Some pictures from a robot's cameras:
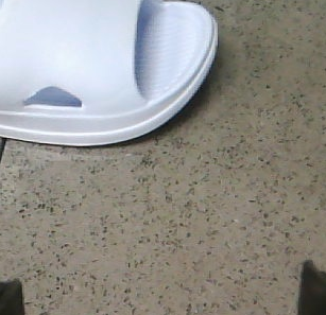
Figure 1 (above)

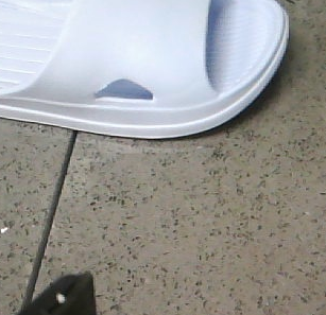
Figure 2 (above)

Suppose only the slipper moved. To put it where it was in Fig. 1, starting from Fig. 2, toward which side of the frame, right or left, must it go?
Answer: left
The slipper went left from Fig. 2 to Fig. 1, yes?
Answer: yes
